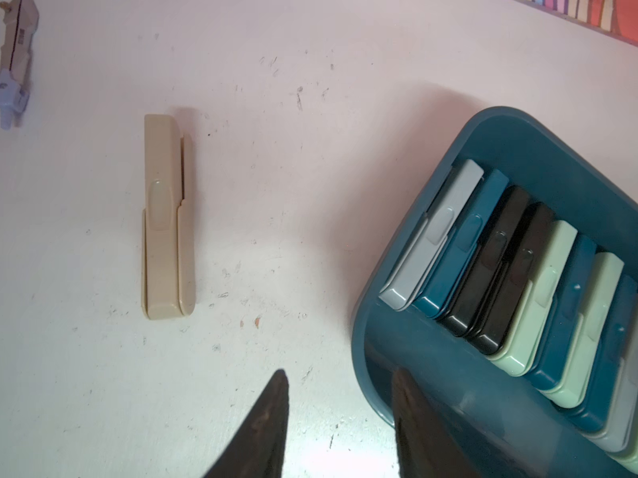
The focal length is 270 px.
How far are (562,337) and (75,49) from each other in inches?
19.02

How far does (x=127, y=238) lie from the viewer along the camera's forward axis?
22.4cm

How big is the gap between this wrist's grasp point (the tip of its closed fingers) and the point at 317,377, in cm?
14.4

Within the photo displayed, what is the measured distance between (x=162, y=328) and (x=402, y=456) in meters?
0.199

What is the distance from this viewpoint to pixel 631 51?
1.113 ft

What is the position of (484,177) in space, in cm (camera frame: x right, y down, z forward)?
(15.8, -5.5, 24.5)

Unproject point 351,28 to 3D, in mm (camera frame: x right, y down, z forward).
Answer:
(36, -213, 284)

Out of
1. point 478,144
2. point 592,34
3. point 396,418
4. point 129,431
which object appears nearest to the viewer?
point 396,418

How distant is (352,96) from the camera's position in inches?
10.67

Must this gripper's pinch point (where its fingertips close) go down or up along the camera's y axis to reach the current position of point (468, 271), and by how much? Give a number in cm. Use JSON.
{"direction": "up", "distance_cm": 2.3}

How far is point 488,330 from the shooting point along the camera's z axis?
21.5 centimetres

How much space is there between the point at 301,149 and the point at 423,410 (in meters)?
0.225

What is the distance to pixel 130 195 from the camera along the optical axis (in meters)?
0.230

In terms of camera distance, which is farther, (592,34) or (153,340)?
(592,34)

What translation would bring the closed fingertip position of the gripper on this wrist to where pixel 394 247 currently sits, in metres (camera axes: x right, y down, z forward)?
(0.045, -0.044, 0.081)

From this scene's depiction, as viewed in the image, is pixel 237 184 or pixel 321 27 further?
pixel 321 27

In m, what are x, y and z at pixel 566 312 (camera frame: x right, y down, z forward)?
(0.222, 0.062, 0.226)

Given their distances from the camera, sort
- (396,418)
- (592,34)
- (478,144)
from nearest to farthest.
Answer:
1. (396,418)
2. (478,144)
3. (592,34)

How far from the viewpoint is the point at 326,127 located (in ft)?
0.859

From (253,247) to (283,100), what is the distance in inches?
5.39

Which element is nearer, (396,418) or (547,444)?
(396,418)

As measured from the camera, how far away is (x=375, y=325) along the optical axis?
23.7 centimetres

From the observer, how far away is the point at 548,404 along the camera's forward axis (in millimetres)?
248

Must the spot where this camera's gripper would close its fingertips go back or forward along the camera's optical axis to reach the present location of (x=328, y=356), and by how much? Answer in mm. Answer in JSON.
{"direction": "forward", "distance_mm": 134}

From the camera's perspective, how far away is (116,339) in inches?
8.38

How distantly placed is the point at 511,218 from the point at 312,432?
246 mm

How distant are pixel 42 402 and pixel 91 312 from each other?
6.1 cm
